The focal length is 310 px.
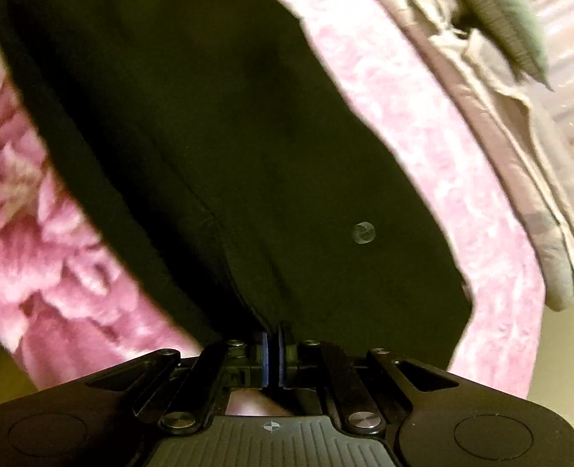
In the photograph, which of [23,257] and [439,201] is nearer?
[23,257]

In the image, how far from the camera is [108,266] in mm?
144

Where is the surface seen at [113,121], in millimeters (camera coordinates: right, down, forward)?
(-91, -61, 138)

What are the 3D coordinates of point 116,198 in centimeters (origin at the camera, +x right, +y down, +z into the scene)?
(-8.4, -1.8, 13.6)

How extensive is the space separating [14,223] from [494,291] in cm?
56.9

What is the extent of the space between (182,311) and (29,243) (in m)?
0.095

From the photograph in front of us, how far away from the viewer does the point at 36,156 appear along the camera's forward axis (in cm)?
13.3

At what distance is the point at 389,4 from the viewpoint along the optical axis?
1.552ft

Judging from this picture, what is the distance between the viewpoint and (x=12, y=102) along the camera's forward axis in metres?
0.126

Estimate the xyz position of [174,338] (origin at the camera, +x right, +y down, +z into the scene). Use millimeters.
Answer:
(-58, 55, 147)

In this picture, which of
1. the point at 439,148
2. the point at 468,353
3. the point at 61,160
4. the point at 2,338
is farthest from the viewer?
the point at 439,148

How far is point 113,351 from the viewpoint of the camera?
0.441ft

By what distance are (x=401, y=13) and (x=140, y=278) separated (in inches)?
25.58

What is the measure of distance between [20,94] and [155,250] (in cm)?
14.4

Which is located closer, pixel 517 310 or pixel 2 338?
pixel 2 338

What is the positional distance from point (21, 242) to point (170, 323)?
96 millimetres

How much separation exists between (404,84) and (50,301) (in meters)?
0.493

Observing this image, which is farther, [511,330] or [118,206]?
[511,330]

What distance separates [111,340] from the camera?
0.135m

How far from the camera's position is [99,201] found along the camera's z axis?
0.438ft

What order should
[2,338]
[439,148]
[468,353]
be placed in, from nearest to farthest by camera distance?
[2,338] → [468,353] → [439,148]

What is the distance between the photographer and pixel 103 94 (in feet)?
0.440

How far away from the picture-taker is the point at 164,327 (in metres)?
0.149
